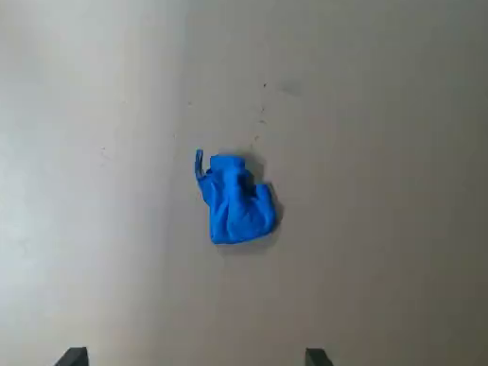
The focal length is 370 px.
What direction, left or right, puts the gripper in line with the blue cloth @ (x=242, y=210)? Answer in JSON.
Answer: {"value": "right"}
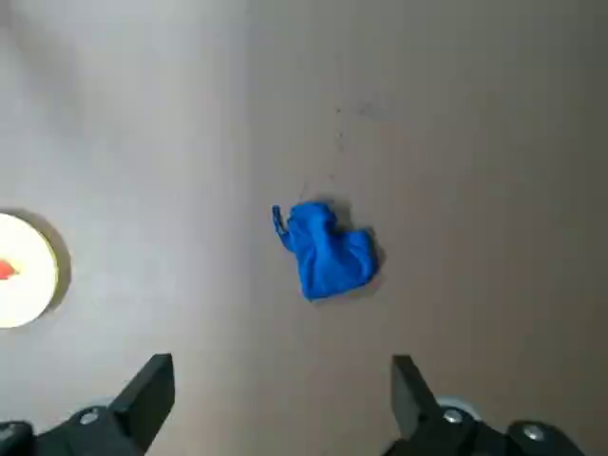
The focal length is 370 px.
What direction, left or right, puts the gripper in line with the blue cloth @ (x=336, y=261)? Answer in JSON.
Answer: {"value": "right"}
